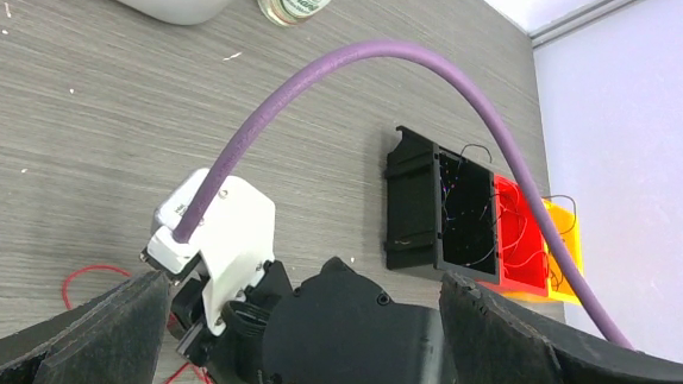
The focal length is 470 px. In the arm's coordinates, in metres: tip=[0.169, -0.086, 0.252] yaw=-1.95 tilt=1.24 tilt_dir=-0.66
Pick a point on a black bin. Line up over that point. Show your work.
Black bin: pixel (440, 207)
Going straight down, the gripper lands at: (94, 323)
Offset right in the picture ≈ 0.305 m
Offset up in the picture ≈ 0.125 m
Picture right, in the arm's axes = (cos(yaw), sin(yaw)) = (cos(-1.95), sin(-1.95)) = (-0.370, -0.929)
Picture up, in the arm's axes = (-sin(yaw), cos(yaw)) = (0.929, -0.370)
Move = offset right × picture right + offset up × picture up = 0.305 × (-0.370, -0.929) + 0.125 × (0.929, -0.370) = (0.003, -0.330) m
Goal = tip + move = (0.169, -0.086) + (0.003, -0.330) = (0.172, -0.416) m
Distance to move = √(0.003² + (-0.330)²) = 0.330 m
Lined up before moving (within 0.02 m)? 0.330 ≥ 0.02, so no
